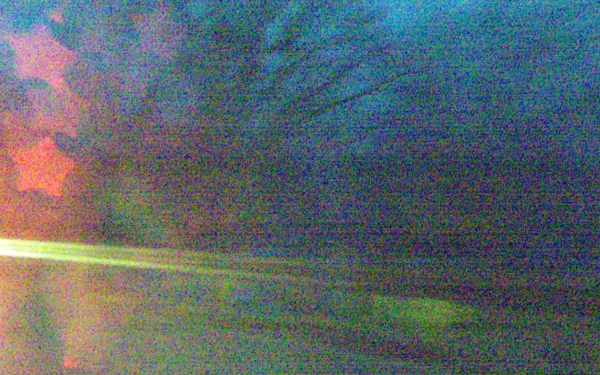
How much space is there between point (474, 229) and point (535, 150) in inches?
117

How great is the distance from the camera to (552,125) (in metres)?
20.6

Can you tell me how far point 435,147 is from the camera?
20.9m

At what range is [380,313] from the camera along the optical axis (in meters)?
25.3

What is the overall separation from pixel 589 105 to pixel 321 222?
1746 cm

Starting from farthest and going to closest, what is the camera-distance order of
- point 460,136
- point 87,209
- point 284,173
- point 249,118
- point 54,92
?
point 87,209, point 54,92, point 284,173, point 249,118, point 460,136

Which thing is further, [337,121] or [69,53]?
[69,53]

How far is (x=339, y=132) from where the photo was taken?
3654 centimetres

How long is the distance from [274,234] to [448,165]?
8617 millimetres

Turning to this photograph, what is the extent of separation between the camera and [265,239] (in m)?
31.8

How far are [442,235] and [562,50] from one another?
643 cm

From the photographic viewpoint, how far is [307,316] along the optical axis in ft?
87.9

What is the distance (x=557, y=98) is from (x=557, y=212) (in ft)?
11.4

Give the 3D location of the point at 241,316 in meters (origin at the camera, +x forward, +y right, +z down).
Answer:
(29.80, -2.32, 5.11)

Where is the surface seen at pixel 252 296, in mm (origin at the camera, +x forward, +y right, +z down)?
(28384, -1783, 4121)

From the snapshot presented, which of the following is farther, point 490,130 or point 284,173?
point 284,173

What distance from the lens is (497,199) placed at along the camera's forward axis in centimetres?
2164

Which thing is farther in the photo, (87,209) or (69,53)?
(87,209)

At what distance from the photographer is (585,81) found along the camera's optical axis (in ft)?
66.5

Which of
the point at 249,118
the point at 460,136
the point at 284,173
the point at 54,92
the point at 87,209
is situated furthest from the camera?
the point at 87,209

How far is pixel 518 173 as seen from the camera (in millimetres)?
21363

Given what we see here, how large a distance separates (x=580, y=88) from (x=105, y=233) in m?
27.1

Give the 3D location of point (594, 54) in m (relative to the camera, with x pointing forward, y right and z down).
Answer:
(22.53, 9.56, -4.20)
